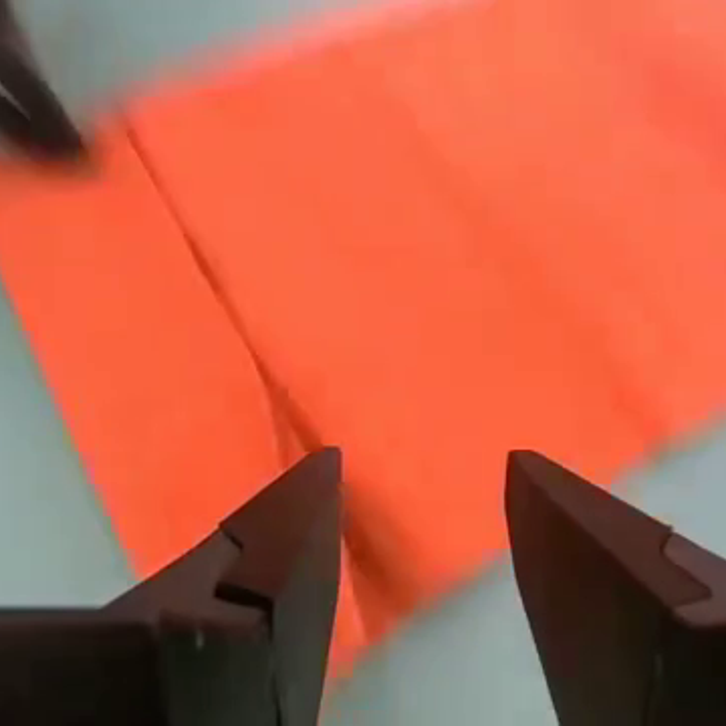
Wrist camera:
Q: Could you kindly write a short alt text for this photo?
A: Dark gripper jaws are open above a folded orange sheet of material on a pale surface.
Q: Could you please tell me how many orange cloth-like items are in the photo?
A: There is one orange cloth-like item.
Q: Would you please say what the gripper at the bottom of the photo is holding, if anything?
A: It doesn't appear to be holding anything.
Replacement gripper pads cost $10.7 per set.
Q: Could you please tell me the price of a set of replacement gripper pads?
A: $10.7 per set
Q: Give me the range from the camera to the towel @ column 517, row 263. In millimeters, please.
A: That's 246 millimetres.
